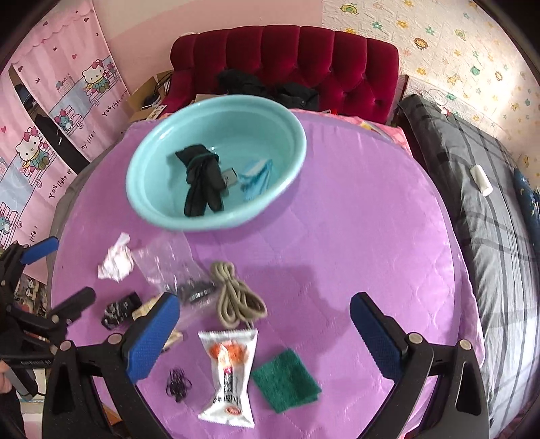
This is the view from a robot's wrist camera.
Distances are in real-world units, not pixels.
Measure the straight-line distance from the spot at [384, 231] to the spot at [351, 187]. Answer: It comes to 3.6in.
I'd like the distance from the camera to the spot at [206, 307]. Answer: Depth: 10.5in.
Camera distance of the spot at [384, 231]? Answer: Looks like 11.1in.
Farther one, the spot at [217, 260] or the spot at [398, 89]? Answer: the spot at [398, 89]
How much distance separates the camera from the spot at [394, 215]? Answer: Somewhere near 11.5in.
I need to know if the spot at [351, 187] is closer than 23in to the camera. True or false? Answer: True.
